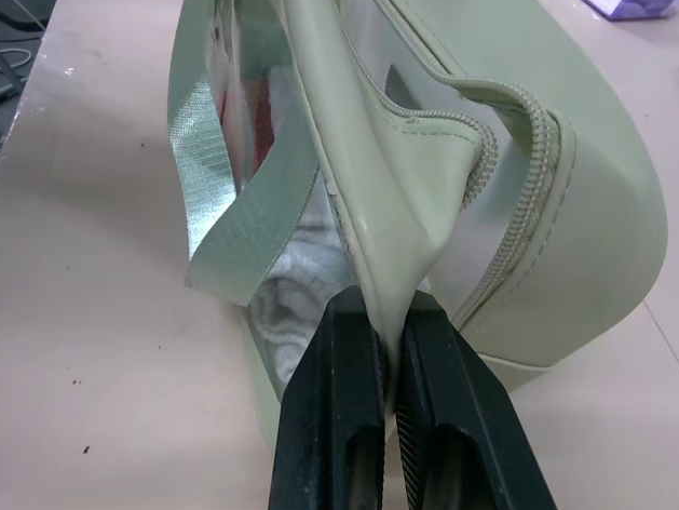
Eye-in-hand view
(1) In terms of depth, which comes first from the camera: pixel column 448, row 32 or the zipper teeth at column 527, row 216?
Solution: The zipper teeth at column 527, row 216.
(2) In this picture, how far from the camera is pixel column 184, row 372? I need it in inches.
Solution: 7.3 in.
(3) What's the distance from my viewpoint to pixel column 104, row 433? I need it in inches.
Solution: 6.5 in.
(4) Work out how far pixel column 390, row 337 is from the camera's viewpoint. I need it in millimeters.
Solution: 72 mm.
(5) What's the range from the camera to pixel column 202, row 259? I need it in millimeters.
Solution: 146 mm.
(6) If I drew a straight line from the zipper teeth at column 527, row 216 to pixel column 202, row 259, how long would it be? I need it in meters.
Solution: 0.105 m.
